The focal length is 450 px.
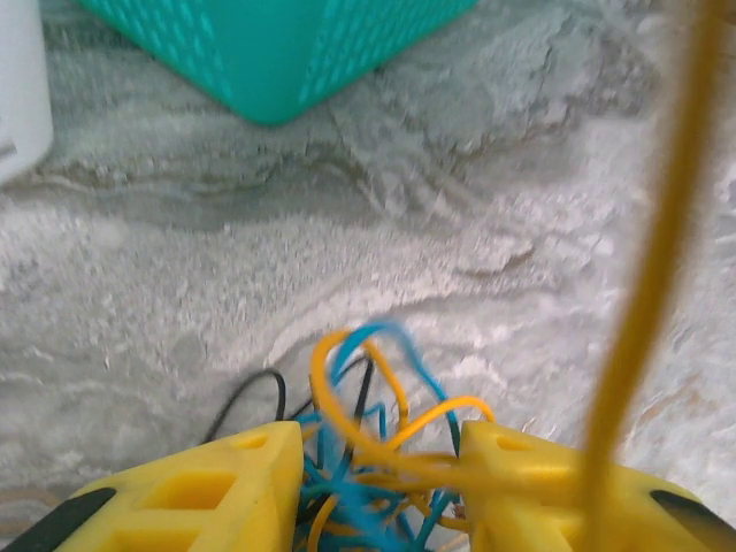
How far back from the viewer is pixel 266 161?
0.625 feet

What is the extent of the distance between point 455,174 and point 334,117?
6.3 centimetres

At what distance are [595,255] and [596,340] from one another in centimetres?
4.3

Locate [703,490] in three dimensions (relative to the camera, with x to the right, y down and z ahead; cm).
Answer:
(10.9, 7.1, 14.8)

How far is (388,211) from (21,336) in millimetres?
132

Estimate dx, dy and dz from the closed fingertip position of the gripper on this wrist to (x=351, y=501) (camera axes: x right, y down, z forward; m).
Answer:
(-0.007, 0.018, 0.012)

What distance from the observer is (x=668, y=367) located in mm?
169

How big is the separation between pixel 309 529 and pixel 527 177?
0.574 feet

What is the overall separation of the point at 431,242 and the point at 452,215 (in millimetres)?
19

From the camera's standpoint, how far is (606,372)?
0.531 feet

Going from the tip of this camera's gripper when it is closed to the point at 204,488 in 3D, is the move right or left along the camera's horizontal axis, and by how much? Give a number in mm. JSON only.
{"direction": "left", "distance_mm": 29}

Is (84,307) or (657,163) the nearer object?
(84,307)

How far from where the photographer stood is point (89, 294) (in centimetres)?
14.5

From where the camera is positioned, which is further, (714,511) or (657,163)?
(657,163)

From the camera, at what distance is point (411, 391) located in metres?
0.146

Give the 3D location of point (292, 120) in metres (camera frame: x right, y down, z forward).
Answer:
(-0.037, -0.072, 0.208)

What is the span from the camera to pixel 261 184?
0.183 metres

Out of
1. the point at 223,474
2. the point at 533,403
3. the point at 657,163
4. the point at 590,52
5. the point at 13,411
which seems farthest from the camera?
the point at 590,52

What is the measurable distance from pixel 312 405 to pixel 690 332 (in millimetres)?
153

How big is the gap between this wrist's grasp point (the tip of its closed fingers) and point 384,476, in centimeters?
1.9

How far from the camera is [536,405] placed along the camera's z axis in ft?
0.496

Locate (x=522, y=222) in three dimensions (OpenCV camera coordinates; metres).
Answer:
(0.065, -0.024, 0.198)

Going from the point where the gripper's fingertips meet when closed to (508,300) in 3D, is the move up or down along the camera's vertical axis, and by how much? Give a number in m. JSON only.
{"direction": "up", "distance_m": 0.026}

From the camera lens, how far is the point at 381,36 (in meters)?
0.207

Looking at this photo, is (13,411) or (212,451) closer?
(212,451)

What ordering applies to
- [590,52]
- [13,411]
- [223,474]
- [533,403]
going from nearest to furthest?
[223,474]
[13,411]
[533,403]
[590,52]

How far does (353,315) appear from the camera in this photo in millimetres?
158
